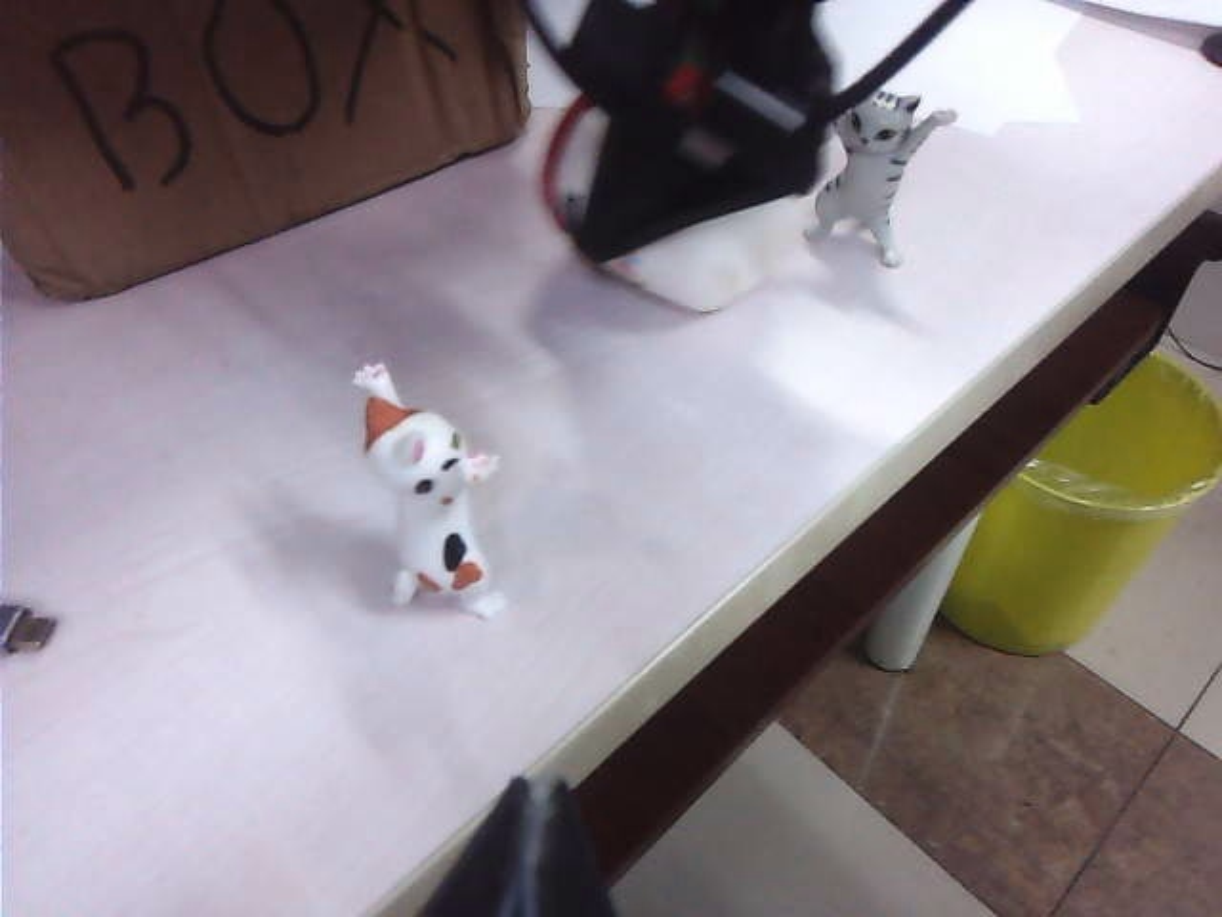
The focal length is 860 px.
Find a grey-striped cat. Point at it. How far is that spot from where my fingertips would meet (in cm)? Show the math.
Where the fingertips would meet: at (542, 808), depth ≈ 9.5 cm
Grey-striped cat: at (873, 161), depth ≈ 27.2 cm
Forward = object depth - fingertip depth = 27.2 - 9.5 = 17.7 cm
Right of the fingertips ≈ 8.6 cm
Down from the fingertips ≈ -13.1 cm
Total distance = √(forward² + right² + down²) = √(17.7² + 8.6² + (-13.1)²) = 23.6 cm
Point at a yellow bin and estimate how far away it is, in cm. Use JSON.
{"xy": [1089, 505], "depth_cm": 82.8}
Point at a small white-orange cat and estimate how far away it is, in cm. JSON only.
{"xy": [430, 497], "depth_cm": 18.0}
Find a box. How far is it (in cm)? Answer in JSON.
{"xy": [231, 115], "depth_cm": 28.3}
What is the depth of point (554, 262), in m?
0.30
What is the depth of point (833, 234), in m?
0.30
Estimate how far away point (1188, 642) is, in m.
1.04
